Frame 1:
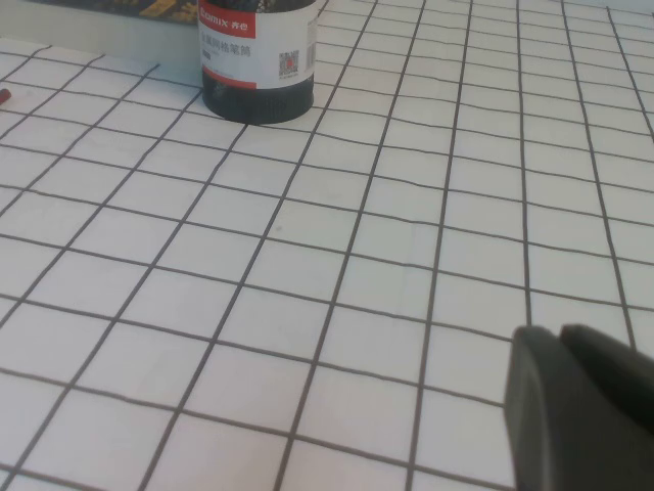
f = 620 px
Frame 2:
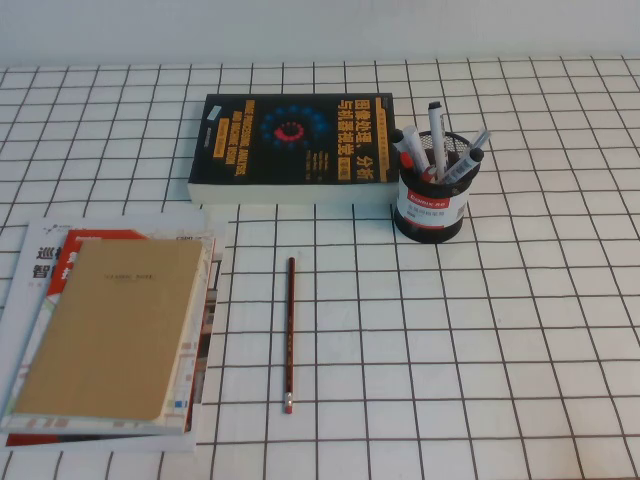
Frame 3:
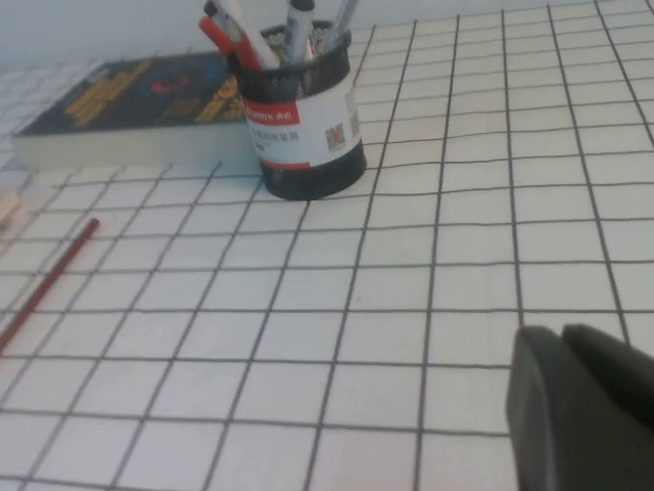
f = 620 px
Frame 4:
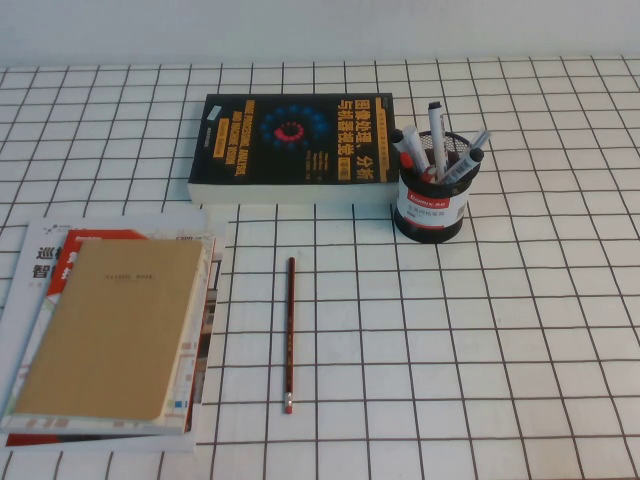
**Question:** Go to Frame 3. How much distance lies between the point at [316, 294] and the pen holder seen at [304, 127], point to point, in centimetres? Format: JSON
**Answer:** {"result_cm": 12.3}

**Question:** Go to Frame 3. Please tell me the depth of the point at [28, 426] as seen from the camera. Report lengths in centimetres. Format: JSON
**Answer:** {"result_cm": 34.1}

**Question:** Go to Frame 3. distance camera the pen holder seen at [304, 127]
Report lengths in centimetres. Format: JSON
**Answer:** {"result_cm": 42.7}

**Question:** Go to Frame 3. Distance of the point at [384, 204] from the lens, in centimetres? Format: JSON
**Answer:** {"result_cm": 43.9}

